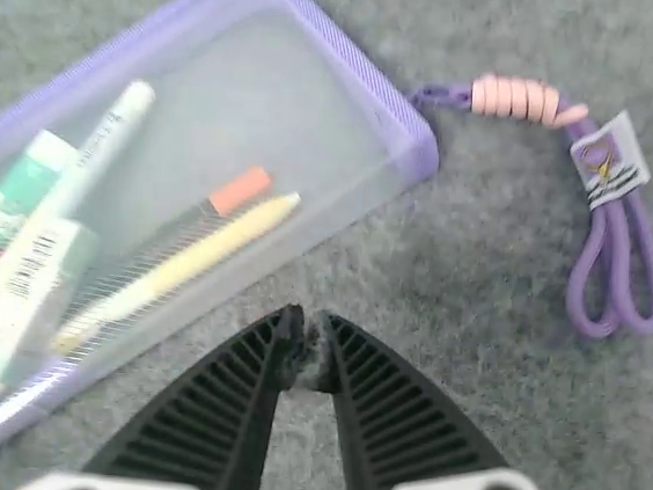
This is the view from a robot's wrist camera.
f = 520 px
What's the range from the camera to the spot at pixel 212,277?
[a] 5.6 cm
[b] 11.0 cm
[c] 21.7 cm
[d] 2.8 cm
[c] 21.7 cm
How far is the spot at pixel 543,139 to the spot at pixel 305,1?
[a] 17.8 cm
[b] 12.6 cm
[b] 12.6 cm
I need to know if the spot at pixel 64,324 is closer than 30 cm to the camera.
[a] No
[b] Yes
[b] Yes
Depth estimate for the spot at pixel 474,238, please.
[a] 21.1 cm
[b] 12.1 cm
[a] 21.1 cm
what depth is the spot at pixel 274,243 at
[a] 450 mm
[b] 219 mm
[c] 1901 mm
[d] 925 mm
[b] 219 mm
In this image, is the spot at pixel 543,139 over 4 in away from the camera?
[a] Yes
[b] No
[a] Yes
